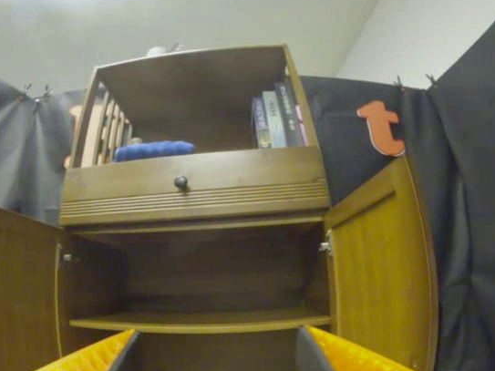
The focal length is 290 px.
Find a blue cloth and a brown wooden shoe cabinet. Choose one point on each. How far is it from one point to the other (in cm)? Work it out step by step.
Blue cloth: pixel (153, 149), depth ≈ 61.7 cm
Brown wooden shoe cabinet: pixel (192, 190), depth ≈ 55.7 cm
Offset in the image plane ≈ 14.2 cm
Depth offset = 61.7 - 55.7 = 6.0 cm
Total distance = sqrt(offset in the image plane^2 + depth offset^2) = sqrt(14.2^2 + 6.0^2) = 15.4 cm
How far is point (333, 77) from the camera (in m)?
2.49
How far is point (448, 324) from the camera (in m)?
0.77
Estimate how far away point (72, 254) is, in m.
0.58
